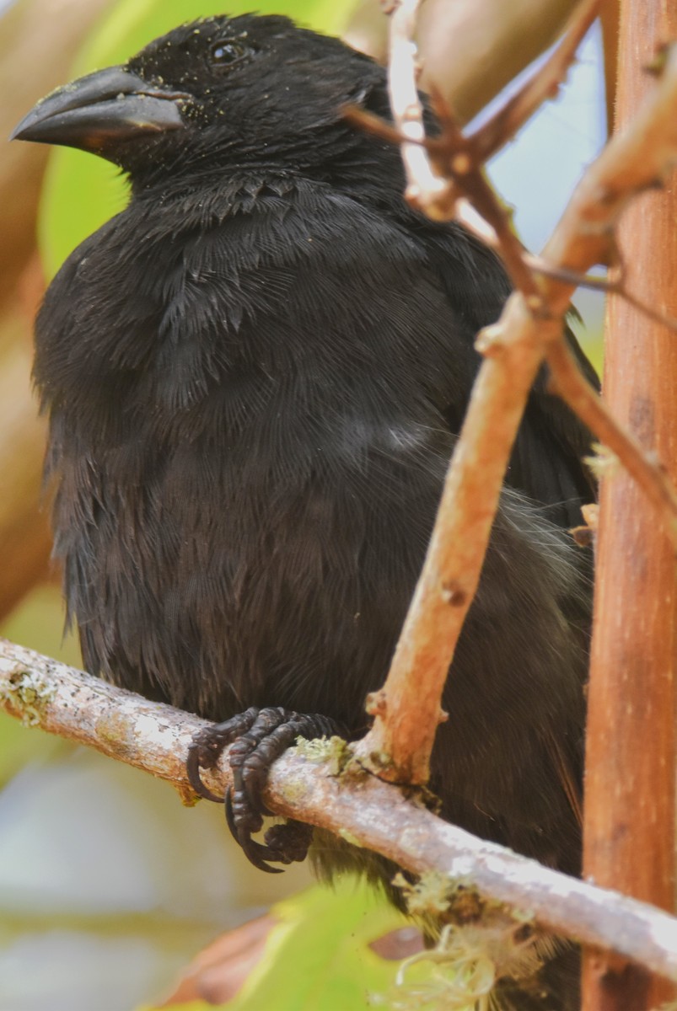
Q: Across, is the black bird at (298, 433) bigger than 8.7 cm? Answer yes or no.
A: No
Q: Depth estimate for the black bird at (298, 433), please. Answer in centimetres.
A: 17.4 cm
